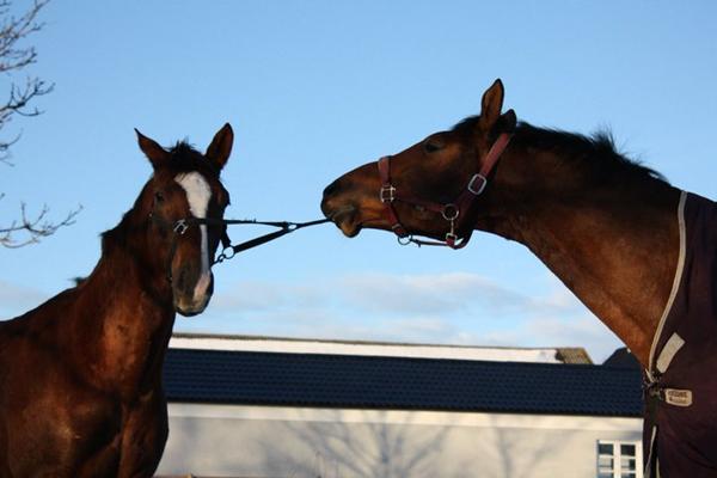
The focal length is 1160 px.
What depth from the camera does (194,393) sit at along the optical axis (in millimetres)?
34812

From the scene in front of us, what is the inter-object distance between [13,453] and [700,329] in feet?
17.0

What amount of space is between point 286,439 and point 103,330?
27434 mm

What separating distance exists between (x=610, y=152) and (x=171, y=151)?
13.4 feet

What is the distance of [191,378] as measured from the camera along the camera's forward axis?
35625mm

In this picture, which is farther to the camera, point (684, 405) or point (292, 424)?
point (292, 424)

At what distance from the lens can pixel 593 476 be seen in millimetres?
37781

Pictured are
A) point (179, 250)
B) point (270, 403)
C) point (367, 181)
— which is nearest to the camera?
point (367, 181)

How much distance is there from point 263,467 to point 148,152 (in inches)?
1077

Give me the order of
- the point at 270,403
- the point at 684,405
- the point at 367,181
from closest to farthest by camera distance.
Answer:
1. the point at 684,405
2. the point at 367,181
3. the point at 270,403

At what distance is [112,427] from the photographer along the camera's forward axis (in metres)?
8.33

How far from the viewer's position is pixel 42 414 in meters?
8.31

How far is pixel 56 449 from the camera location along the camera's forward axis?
8.19 m

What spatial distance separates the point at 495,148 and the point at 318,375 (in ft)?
105

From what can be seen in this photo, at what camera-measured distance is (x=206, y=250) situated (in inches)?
320

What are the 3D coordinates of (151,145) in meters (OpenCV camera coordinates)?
(-1.58, -0.72, 8.89)

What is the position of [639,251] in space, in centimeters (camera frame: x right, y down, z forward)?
(132, 6, 548)

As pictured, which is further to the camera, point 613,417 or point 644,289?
point 613,417

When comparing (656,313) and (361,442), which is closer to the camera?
(656,313)

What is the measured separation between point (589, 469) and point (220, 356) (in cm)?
1246

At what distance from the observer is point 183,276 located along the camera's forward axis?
805cm

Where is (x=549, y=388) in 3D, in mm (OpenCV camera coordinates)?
(6320, 4973, 38625)

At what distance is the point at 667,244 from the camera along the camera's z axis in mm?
5441
